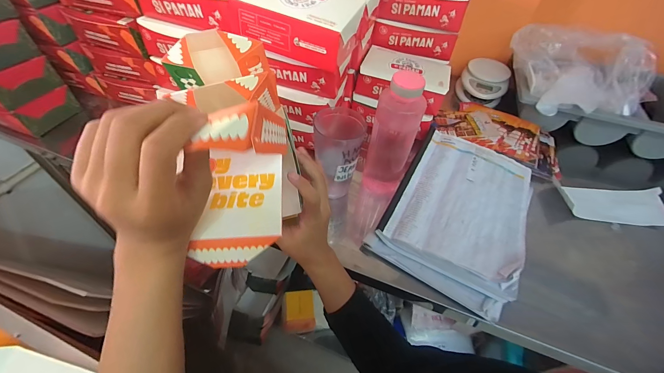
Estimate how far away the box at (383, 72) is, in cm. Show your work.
Edges: (360, 67), (447, 92)
Real span ≈ 18.9 cm
Span in pixels = √((447 − 360)² + (92 − 67)²) = 91 px
Focal length ≈ 290 px
Depth = focal length × real span / span in pixels = 290 × 18.9 / 91 = 60.2 cm
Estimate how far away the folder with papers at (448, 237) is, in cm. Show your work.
Edges: (382, 217), (516, 296)
Real span ≈ 26.9 cm
Span in pixels = √((516 − 382)² + (296 − 217)²) = 156 px
Depth = focal length × real span / span in pixels = 290 × 26.9 / 156 = 50.0 cm
